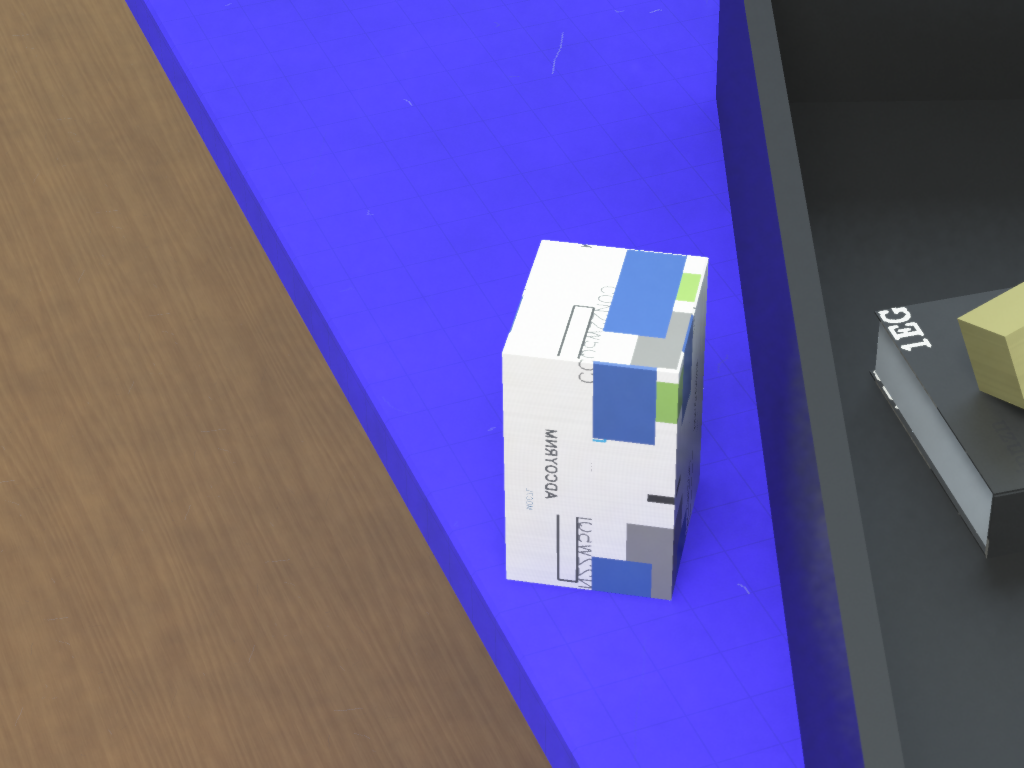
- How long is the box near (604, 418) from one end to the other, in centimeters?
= 13.3
